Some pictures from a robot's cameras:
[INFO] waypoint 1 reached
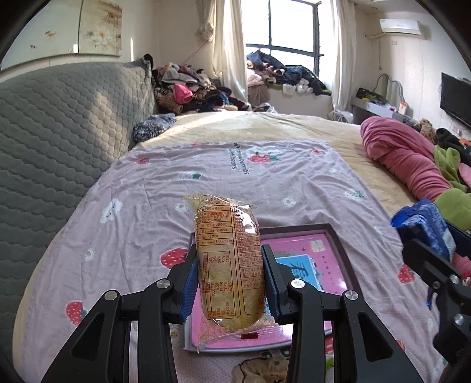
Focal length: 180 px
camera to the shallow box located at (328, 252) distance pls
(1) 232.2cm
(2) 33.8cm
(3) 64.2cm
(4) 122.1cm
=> 2
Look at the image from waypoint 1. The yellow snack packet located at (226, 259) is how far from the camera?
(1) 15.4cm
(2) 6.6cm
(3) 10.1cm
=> 3
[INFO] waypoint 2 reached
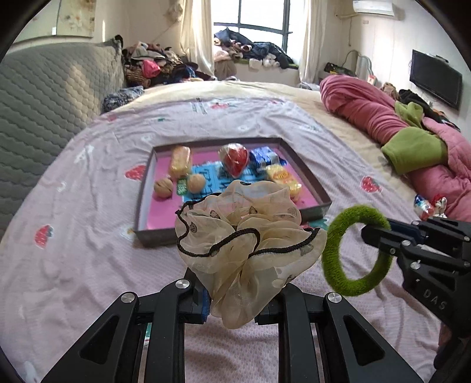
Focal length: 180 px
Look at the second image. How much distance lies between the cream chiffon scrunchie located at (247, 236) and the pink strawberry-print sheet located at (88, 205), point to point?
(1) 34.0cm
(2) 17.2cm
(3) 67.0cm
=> 1
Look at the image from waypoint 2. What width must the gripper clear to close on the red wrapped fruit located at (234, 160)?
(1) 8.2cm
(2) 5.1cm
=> 2
